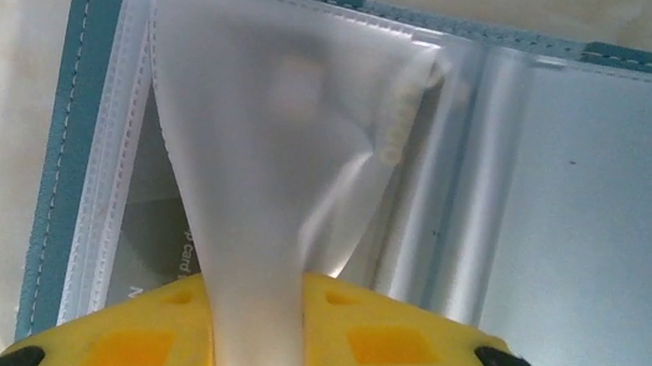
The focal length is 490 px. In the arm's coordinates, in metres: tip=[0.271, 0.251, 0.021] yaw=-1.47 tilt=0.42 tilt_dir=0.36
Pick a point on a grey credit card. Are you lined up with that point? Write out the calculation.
Grey credit card: pixel (153, 237)
Spot straight below the gripper: (261, 297)
Offset right in the picture ≈ -0.021 m
Offset up in the picture ≈ 0.010 m
Picture right, in the arm's axes = (cos(yaw), sin(yaw)) = (cos(-1.47), sin(-1.47)) = (0.101, -0.995)
Picture up, in the arm's axes = (-sin(yaw), cos(yaw)) = (0.995, 0.101)
Move = offset right × picture right + offset up × picture up = -0.021 × (0.101, -0.995) + 0.010 × (0.995, 0.101) = (0.008, 0.022) m
Goal = tip + move = (0.271, 0.251) + (0.008, 0.022) = (0.279, 0.273) m
Distance to move = √(0.008² + 0.022²) = 0.023 m
Lined up (within 0.02 m)? 0.023 ≥ 0.02, so no
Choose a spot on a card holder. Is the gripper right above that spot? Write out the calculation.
Card holder: pixel (58, 184)
Spot straight below the gripper: (261, 297)
Offset right in the picture ≈ -0.043 m
Offset up in the picture ≈ 0.019 m
Picture right, in the arm's axes = (cos(yaw), sin(yaw)) = (cos(-1.47), sin(-1.47)) = (0.101, -0.995)
Picture up, in the arm's axes = (-sin(yaw), cos(yaw)) = (0.995, 0.101)
Move = offset right × picture right + offset up × picture up = -0.043 × (0.101, -0.995) + 0.019 × (0.995, 0.101) = (0.015, 0.045) m
Goal = tip + move = (0.271, 0.251) + (0.015, 0.045) = (0.286, 0.296) m
Distance to move = √(0.015² + 0.045²) = 0.047 m
Lined up (within 0.02 m)? 0.047 ≥ 0.02, so no
